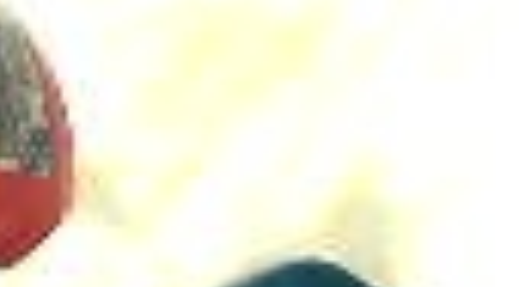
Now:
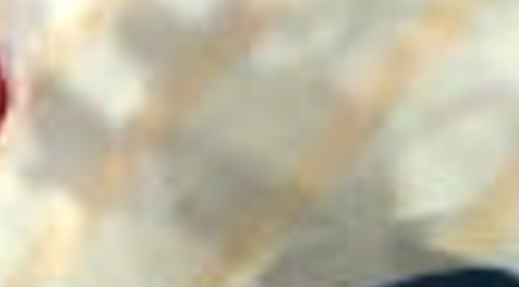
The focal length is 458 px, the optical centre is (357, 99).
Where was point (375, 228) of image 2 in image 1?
[261, 264]
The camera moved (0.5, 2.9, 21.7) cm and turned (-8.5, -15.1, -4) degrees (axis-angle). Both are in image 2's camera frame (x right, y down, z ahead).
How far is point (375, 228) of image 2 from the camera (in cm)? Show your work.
Same point in image 1: (261, 264)
Lens distortion: too large to triangulate
Depth: about 17.6 cm
